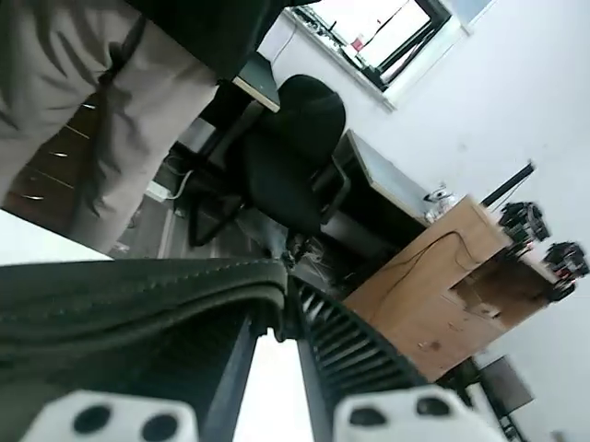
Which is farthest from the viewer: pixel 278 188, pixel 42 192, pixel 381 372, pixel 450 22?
pixel 450 22

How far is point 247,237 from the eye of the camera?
2111 mm

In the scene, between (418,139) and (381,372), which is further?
(418,139)

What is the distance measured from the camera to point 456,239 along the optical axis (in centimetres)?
174.7

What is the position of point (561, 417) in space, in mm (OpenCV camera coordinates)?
(1475, 1123, 2369)

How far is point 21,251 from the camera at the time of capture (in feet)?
1.50

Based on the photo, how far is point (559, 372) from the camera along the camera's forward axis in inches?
96.14

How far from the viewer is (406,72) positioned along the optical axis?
2.23 m

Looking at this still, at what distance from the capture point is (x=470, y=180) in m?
2.57

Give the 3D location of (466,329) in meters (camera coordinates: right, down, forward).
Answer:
(0.763, 0.505, 1.951)

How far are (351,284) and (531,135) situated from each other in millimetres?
1376

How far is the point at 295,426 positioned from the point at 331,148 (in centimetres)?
168.8

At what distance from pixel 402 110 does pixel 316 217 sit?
0.96 meters

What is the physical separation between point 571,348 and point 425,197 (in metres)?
1.29

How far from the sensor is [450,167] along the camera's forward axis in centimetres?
251.7

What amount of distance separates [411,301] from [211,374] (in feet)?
6.05

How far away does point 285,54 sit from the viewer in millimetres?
2123

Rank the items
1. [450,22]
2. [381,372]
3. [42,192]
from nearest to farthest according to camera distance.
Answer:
[381,372] < [42,192] < [450,22]

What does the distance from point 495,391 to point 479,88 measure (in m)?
1.80

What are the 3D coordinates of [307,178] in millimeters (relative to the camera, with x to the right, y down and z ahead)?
(18, -212, 2031)

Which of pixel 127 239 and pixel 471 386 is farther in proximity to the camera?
pixel 471 386

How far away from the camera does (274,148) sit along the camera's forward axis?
2002 mm

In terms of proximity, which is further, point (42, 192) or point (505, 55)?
point (505, 55)
